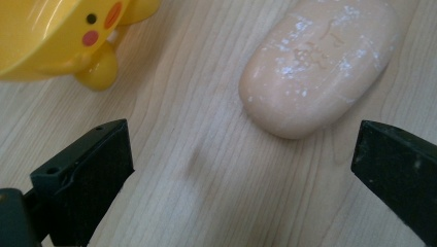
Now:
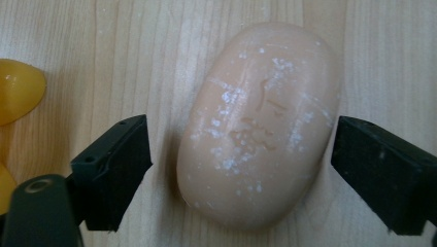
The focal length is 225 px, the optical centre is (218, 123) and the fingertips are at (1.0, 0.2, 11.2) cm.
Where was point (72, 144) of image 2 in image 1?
[164, 49]
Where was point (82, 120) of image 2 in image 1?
[177, 34]
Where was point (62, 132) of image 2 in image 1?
[160, 39]
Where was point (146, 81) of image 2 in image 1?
[234, 17]
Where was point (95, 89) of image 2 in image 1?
[193, 15]
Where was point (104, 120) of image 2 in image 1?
[193, 38]
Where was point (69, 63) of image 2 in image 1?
out of view
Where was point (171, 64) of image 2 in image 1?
[257, 10]
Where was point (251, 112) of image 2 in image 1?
[315, 39]
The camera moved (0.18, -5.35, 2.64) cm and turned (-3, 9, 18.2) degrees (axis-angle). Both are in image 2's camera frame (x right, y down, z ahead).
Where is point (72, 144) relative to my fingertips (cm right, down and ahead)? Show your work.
Same point in image 1: (164, 49)
Lens distortion: small
With the camera's turn undone = (164, 49) rotated by (3, -9, -18.2) degrees = (100, 59)
Shift in y = 59 - 144 = -85 px
Pixels from centre = 59 - 123 = -64 px
Depth = (focal length * move down - pixels from centre * move ahead) / shift = (225 * (-5.35) - (-64) * 2.64) / (-85) = (-1203.75 - (-168.96)) / (-85) = -1034.79 / (-85) = 12.2 cm
Right of the camera ≈ -8.1 cm
Down from the camera ≈ 1.1 cm
From the fingertips = (right, down, depth) - fingertips = (-8.1, 1.1, 12.2) - (1.0, 0.2, 11.2) = (-9.1, 0.9, 1.0) cm
Between the fingers? no
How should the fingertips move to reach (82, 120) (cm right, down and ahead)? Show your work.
Same point in image 1: (177, 34)
Lens distortion: small
With the camera's turn undone = (177, 34) rotated by (3, -9, -18.2) degrees = (108, 40)
Shift in y = 40 - 120 = -80 px
Pixels from centre = 40 - 123 = -83 px
Depth = (focal length * move down - pixels from centre * move ahead) / shift = (225 * (-5.35) - (-83) * 2.64) / (-80) = (-1203.75 - (-219.12)) / (-80) = -984.63 / (-80) = 12.3 cm
Right of the camera = (x - centre x) * depth / focal length = (82 - 218) * 12.3 / 225 = -7.4 cm
Down from the camera = (y - centre y) * depth / focal length = (120 - 123) * 12.3 / 225 = -0.2 cm
From the fingertips = (right, down, depth) - fingertips = (-7.4, -0.2, 12.3) - (1.0, 0.2, 11.2) = (-8.4, -0.4, 1.1) cm
Between the fingers? no
